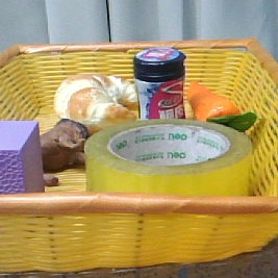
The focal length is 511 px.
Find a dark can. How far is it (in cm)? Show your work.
Position in the image: (159, 82)
Opposite edges: (135, 83), (183, 83)
Apparent size = 183 - 135 = 48 px
Real size ≈ 4.4 cm
Depth = focal length × real size / apparent size = 511 × 4.4 / 48 = 46.8 cm
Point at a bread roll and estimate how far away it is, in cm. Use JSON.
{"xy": [94, 98], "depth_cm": 49.6}
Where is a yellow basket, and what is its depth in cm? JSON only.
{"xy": [94, 228], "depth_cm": 27.0}
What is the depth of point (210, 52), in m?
0.597
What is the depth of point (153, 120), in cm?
38.7
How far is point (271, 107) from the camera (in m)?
0.418
